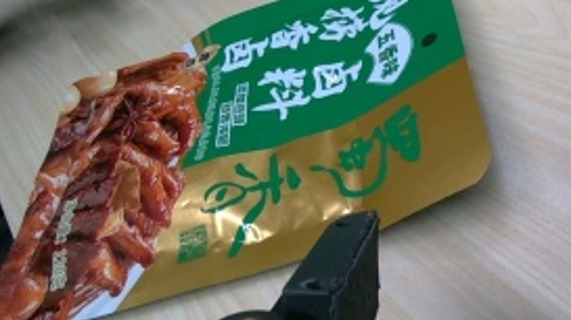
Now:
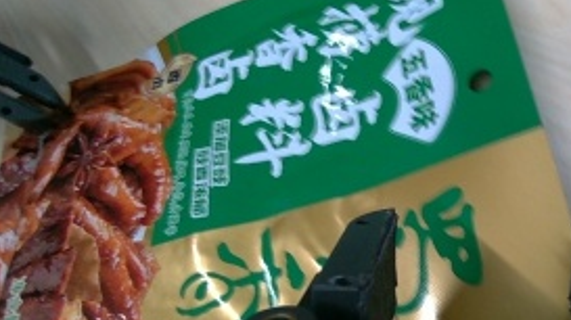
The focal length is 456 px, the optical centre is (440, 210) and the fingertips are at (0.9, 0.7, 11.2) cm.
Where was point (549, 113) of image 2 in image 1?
[481, 68]
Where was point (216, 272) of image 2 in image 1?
[233, 182]
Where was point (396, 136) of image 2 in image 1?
[370, 85]
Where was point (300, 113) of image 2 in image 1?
[303, 78]
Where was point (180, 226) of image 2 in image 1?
[207, 153]
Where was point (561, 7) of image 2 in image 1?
[495, 5]
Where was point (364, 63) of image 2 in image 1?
[352, 43]
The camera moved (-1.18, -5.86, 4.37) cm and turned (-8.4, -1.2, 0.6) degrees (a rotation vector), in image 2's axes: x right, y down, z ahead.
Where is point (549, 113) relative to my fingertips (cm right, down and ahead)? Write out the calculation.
Same point in image 1: (481, 68)
Lens distortion: small
With the camera's turn undone = (481, 68) rotated by (8.4, 1.2, -0.6) degrees = (491, -10)
Parallax in y = -10 - 113 = -123 px
Pixels from centre = -10 - 210 = -220 px
Depth = (focal length × move down - pixels from centre × move ahead) / parallax = (456 × (-5.86) - (-220) × 4.37) / (-123) = (-2672.16 - (-961.4)) / (-123) = -1710.76 / (-123) = 13.9 cm
Right of the camera = (x - centre x) × depth / focal length = (549 - 440) × 13.9 / 456 = 3.3 cm
Down from the camera = (y - centre y) × depth / focal length = (113 - 210) × 13.9 / 456 = -3.0 cm
Offset = (right, down, depth) - fingertips = (3.3, -3.0, 13.9) - (0.9, 0.7, 11.2) = (2.4, -3.7, 2.7) cm
Between the fingers? no
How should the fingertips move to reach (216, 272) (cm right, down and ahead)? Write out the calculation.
Same point in image 1: (233, 182)
Lens distortion: small
With the camera's turn undone = (233, 182) rotated by (8.4, 1.2, -0.6) degrees = (240, 117)
Parallax in y = 117 - 272 = -155 px
Pixels from centre = 117 - 210 = -93 px
Depth = (focal length × move down - pixels from centre × move ahead) / parallax = (456 × (-5.86) - (-93) × 4.37) / (-155) = (-2672.16 - (-406.41)) / (-155) = -2265.75 / (-155) = 14.6 cm
Right of the camera = (x - centre x) × depth / focal length = (216 - 440) × 14.6 / 456 = -7.2 cm
Down from the camera = (y - centre y) × depth / focal length = (272 - 210) × 14.6 / 456 = 2.0 cm
Offset = (right, down, depth) - fingertips = (-7.2, 2.0, 14.6) - (0.9, 0.7, 11.2) = (-8.1, 1.3, 3.4) cm
Between the fingers? no
